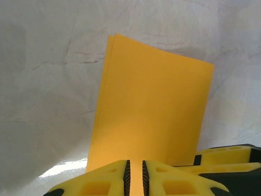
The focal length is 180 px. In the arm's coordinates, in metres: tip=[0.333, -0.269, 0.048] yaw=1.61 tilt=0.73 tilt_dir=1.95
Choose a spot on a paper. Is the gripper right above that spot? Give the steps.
Paper: at (152, 114)
Spot straight below the gripper: (107, 148)
Gap right in the image ≈ 0.035 m
Gap up in the image ≈ 0.017 m
Image right, in the arm's axes = (cos(yaw), sin(yaw)) = (cos(1.61), sin(1.61)) = (-0.039, 0.999)
Image up, in the arm's axes = (-sin(yaw), cos(yaw)) = (-0.999, -0.039)
Move = gap right × image right + gap up × image up = 0.035 × (-0.039, 0.999) + 0.017 × (-0.999, -0.039) = (-0.018, 0.034) m
Target = tip + move = (0.333, -0.269) + (-0.018, 0.034) = (0.315, -0.235) m
Distance to move = √((-0.018)² + 0.034²) = 0.038 m
Lined up (within 0.02 m)? 0.038 ≥ 0.02, so no
